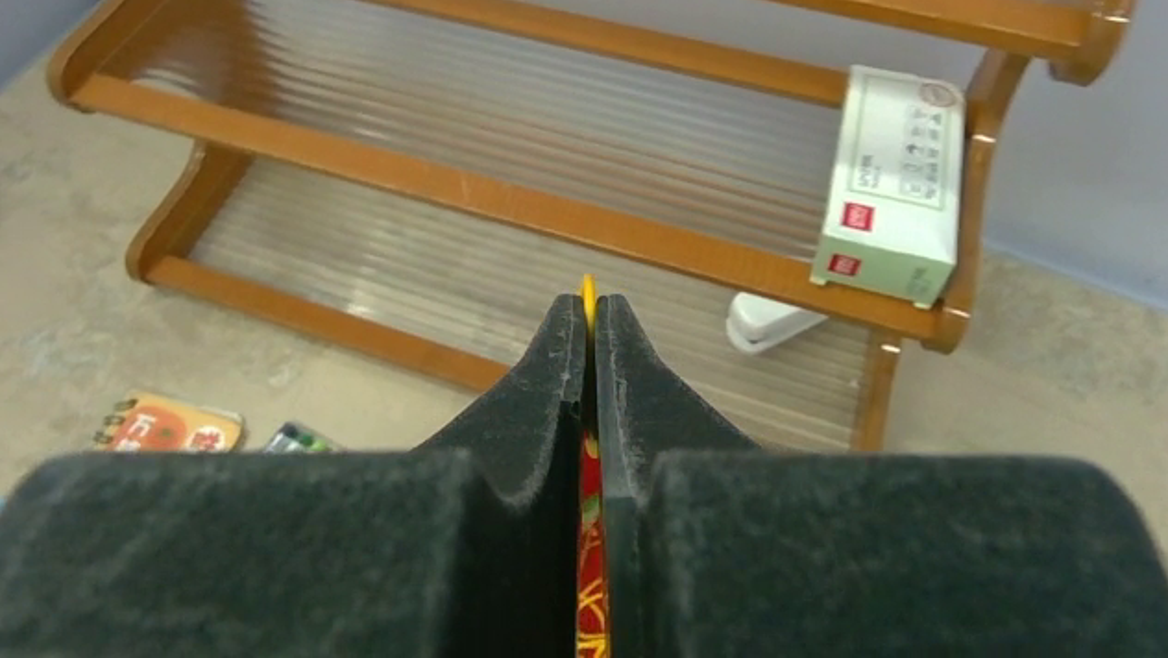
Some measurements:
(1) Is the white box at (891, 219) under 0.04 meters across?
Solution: No
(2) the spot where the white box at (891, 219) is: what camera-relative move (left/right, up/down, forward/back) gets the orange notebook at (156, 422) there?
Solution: Right by 0.397 meters, up by 0.123 meters and back by 0.148 meters
